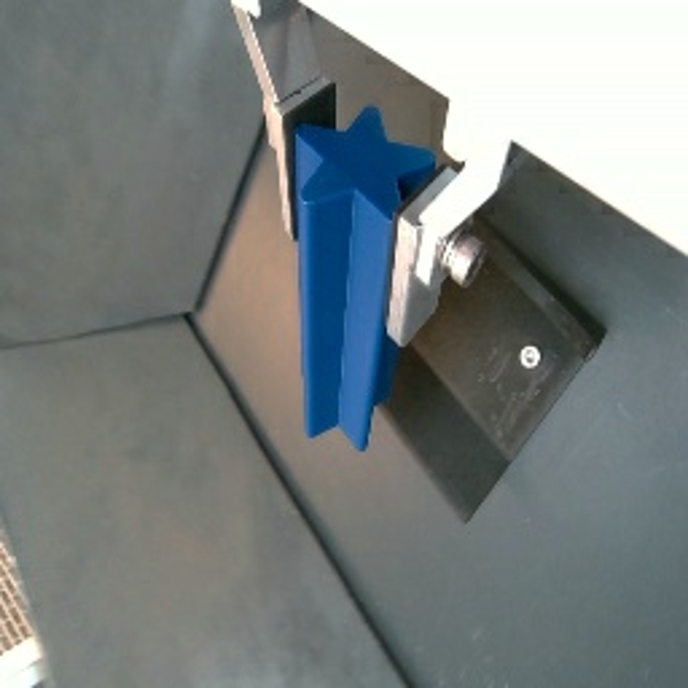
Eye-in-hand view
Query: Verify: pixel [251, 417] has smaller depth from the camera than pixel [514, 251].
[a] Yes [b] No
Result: [b] No
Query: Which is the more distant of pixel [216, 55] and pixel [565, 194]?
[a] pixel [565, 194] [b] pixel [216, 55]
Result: [b] pixel [216, 55]
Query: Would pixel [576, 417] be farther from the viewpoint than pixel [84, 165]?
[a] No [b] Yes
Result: [a] No
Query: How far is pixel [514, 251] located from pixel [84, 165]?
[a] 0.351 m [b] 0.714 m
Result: [a] 0.351 m
